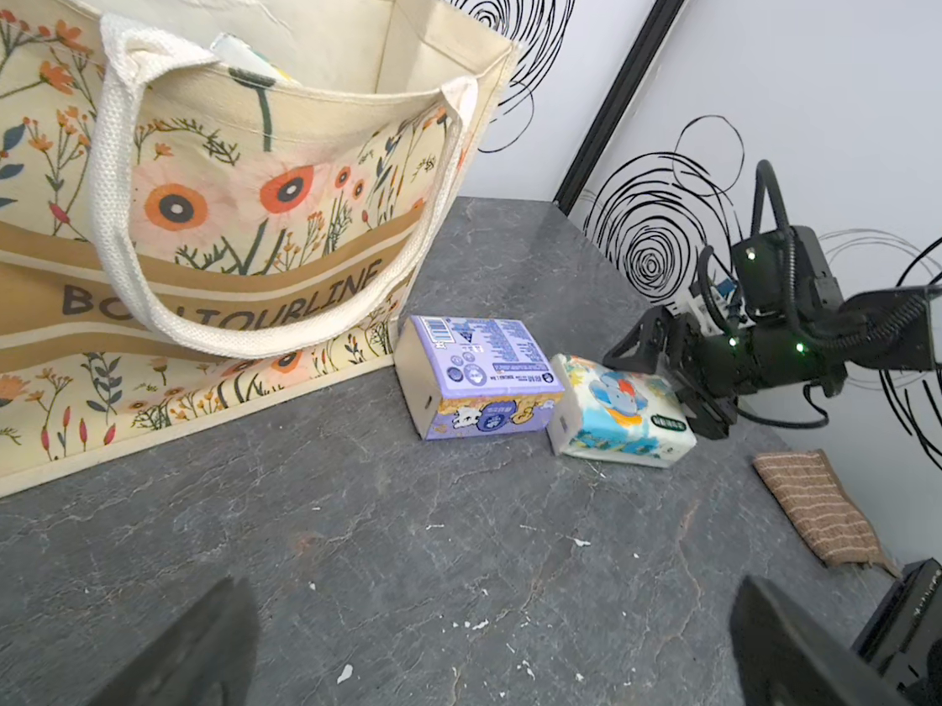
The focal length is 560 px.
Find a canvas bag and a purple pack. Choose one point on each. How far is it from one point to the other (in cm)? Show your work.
Canvas bag: at (124, 223), depth ≈ 22.5 cm
Purple pack: at (477, 378), depth ≈ 49.7 cm
Offset in the image plane ≈ 16.7 cm
Depth offset = 49.7 - 22.5 = 27.2 cm
Straight-line distance = sqrt(offset in the image plane^2 + depth offset^2) = sqrt(16.7^2 + 27.2^2) = 31.9 cm
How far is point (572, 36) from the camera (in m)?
0.865
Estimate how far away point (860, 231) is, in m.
0.729
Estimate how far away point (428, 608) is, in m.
0.393
